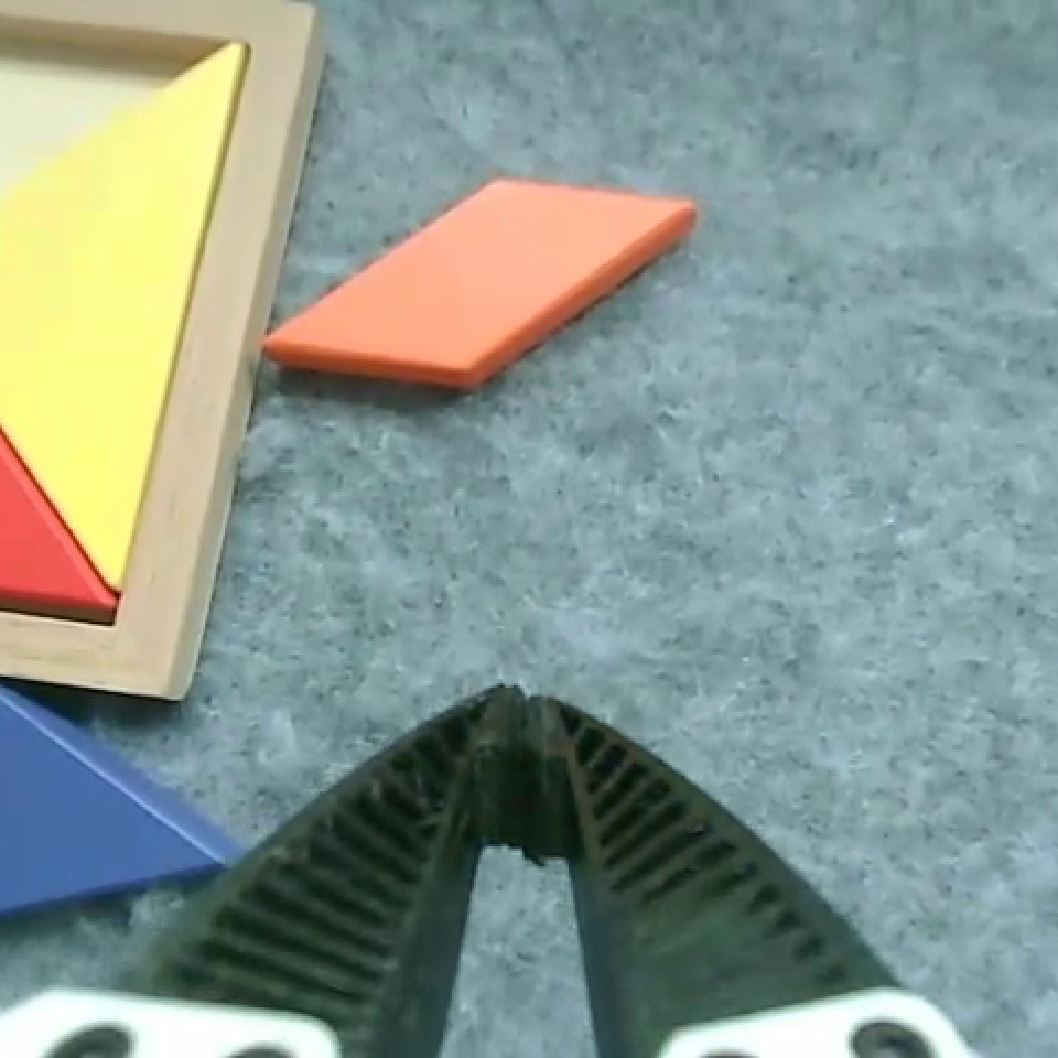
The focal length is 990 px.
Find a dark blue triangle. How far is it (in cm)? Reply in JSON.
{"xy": [16, 823], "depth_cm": 14.5}
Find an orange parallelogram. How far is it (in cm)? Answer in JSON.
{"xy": [481, 274], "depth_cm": 16.3}
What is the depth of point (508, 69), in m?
0.18
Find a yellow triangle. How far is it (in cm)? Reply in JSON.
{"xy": [71, 265], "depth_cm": 16.3}
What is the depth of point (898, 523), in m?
0.16
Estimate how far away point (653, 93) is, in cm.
18.1
